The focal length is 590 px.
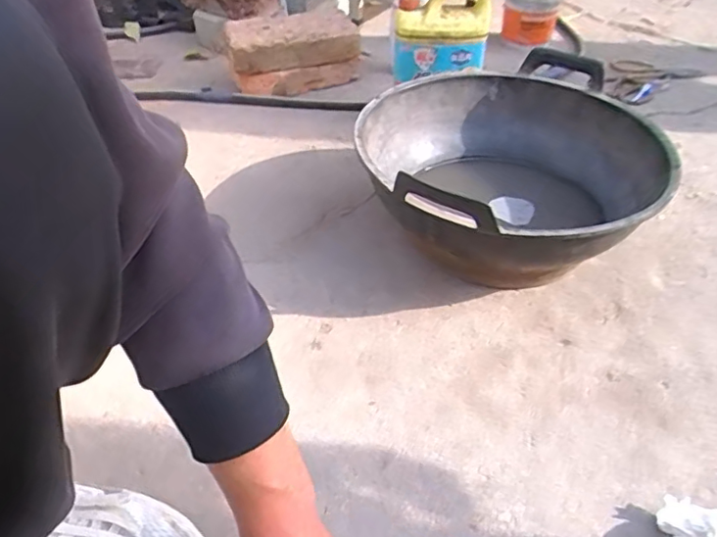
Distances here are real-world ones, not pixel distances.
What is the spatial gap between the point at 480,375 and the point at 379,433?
0.131 m

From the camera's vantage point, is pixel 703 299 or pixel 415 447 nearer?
pixel 415 447

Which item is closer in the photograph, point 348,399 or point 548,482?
point 548,482

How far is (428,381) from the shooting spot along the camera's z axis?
618mm

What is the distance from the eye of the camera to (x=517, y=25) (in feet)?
4.281

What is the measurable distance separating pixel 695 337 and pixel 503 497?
0.329 m

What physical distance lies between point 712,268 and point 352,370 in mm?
508

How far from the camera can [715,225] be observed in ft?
2.767

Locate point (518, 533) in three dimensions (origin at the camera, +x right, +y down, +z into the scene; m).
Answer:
(0.136, 0.225, 0.499)

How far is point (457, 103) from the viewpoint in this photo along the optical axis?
0.888 metres

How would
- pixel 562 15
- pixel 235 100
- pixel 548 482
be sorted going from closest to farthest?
pixel 548 482
pixel 235 100
pixel 562 15

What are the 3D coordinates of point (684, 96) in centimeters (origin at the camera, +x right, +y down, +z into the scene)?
(66.5, -35.1, 119.8)

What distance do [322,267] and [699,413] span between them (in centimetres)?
44.8

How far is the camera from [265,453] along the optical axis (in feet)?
1.163

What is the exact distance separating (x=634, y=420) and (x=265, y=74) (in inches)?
31.83

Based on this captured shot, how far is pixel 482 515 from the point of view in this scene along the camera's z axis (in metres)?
0.510

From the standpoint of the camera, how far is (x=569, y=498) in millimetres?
526

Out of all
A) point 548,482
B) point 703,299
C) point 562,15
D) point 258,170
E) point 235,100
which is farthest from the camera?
point 562,15

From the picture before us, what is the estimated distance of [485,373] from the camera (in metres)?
0.628

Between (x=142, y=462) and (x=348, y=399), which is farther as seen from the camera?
(x=348, y=399)

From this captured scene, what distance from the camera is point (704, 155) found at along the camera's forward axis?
1.034 meters

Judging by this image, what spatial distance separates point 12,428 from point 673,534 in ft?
1.657

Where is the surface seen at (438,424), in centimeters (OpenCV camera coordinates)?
(7.8, 15.4, 57.7)
